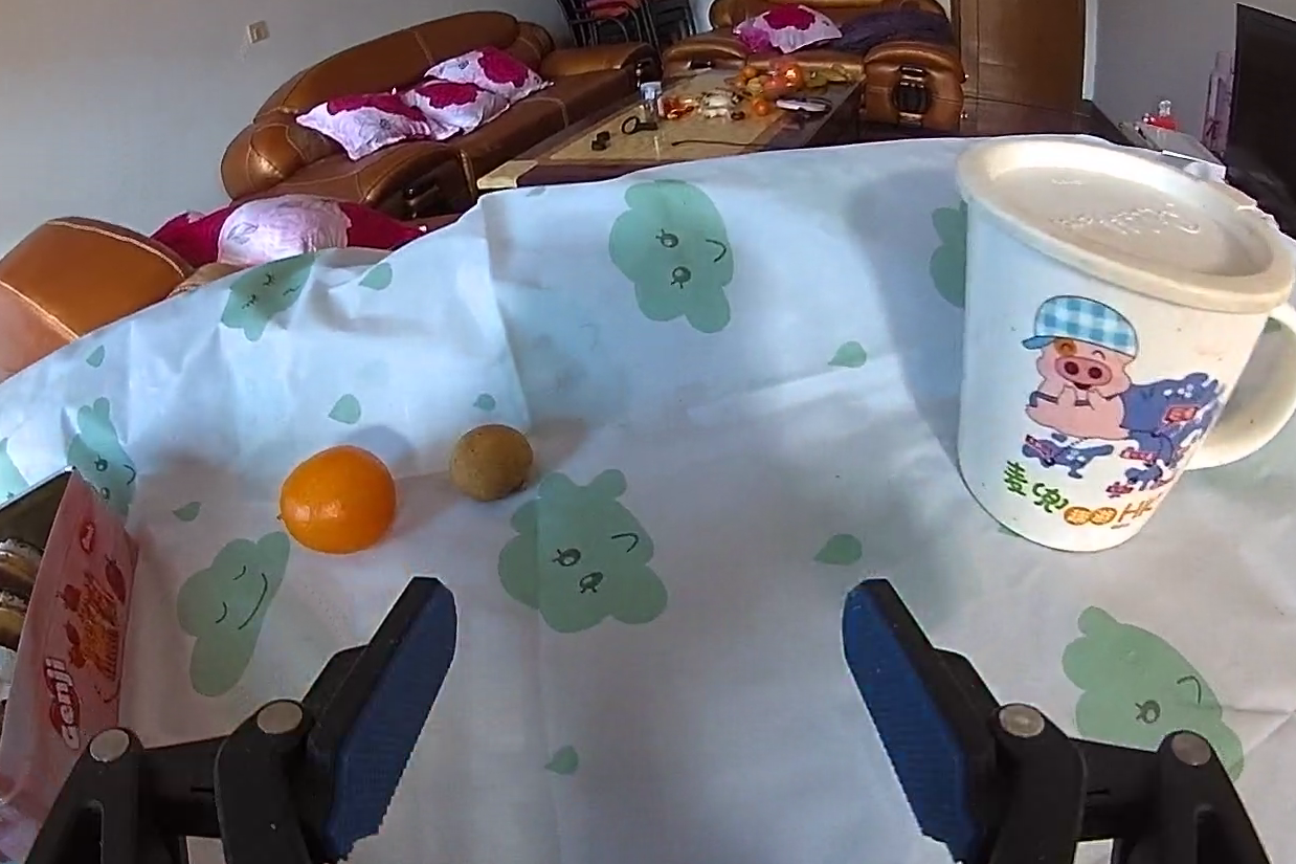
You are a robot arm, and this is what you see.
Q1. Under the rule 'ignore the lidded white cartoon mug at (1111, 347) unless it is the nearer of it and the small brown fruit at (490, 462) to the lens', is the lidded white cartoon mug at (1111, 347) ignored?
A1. No.

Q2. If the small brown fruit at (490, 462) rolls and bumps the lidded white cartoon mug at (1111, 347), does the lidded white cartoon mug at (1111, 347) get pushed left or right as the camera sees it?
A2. Right.

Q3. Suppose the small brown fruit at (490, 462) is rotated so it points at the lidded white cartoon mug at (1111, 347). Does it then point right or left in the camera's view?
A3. Right.

